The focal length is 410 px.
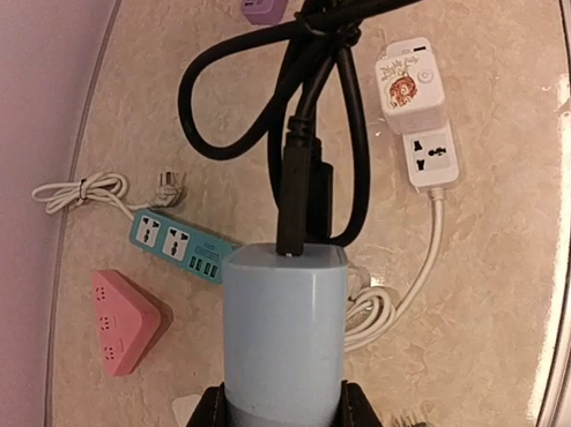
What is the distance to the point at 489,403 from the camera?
342 mm

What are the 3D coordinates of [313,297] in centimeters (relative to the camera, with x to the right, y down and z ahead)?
(0.6, 1.7, 8.0)

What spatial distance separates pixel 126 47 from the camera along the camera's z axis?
0.617 metres

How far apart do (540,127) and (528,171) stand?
48 mm

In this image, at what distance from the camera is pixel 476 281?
1.200ft

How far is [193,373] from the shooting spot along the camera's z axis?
1.576ft

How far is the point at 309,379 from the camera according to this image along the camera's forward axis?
8.1 centimetres

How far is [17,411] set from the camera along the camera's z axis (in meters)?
0.559

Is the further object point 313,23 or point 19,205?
point 19,205

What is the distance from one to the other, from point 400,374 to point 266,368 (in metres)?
0.351

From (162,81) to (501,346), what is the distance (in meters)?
0.555

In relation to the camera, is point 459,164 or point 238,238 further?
point 238,238

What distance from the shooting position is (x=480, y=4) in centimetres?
39.1

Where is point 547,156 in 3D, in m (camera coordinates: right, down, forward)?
(0.262, -0.055, 0.349)

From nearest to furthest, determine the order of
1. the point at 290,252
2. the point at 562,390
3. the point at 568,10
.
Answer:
the point at 290,252 < the point at 562,390 < the point at 568,10

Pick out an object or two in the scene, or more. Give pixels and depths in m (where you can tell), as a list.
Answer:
- black cable [296, 182]
- light-blue charger [286, 326]: 0.080 m

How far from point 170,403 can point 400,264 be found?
1.137 feet

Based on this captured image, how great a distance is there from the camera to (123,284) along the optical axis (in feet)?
1.693
